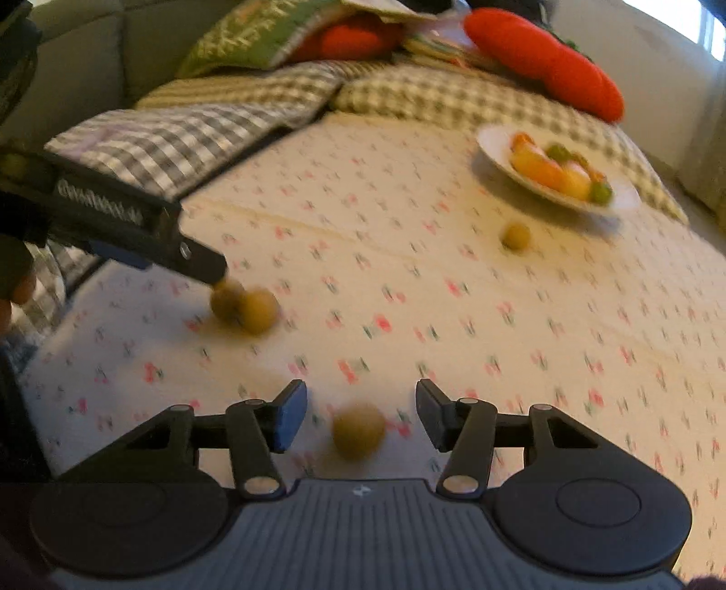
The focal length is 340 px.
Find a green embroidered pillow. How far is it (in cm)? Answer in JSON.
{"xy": [258, 35], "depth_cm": 43.2}
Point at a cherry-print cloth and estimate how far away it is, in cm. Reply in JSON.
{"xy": [371, 224], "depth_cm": 28.8}
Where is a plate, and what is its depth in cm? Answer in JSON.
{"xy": [495, 138], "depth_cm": 35.5}
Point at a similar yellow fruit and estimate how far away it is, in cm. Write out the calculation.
Location: (359, 425)
Opposite edges: (331, 431), (385, 431)
Span in the image = 385 - 331 = 54 px
True span ≈ 2.6 cm
Depth = focal length × true span / span in the image = 340 × 2.6 / 54 = 16.4 cm
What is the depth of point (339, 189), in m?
0.328
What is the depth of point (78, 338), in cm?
19.9
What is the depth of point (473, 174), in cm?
35.7
